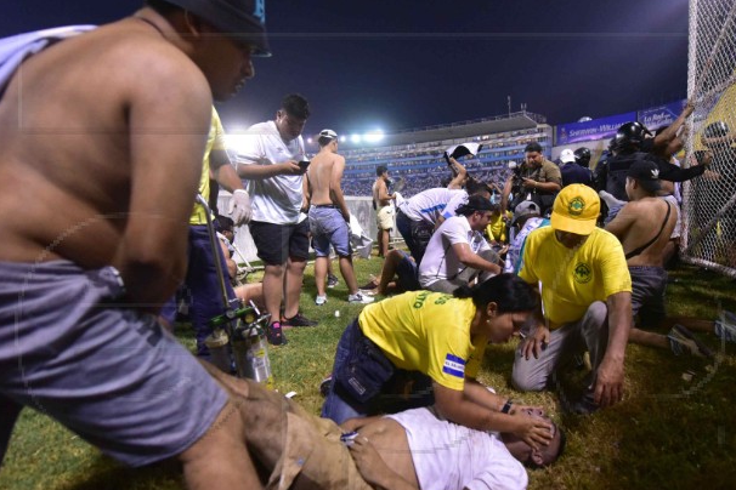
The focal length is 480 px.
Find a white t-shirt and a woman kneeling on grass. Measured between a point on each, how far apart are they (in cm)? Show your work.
White t-shirt: at (463, 462), depth ≈ 173.4 cm
Woman kneeling on grass: at (434, 357), depth ≈ 180.4 cm
Offset in the image plane ≈ 38.0 cm
Depth offset = 180.4 - 173.4 = 7.0 cm
Straight-line distance = √(offset in the image plane² + depth offset²) = √(38.0² + 7.0²) = 38.6 cm
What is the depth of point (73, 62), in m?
0.88
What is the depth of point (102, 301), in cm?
96.8
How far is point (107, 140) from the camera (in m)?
0.89
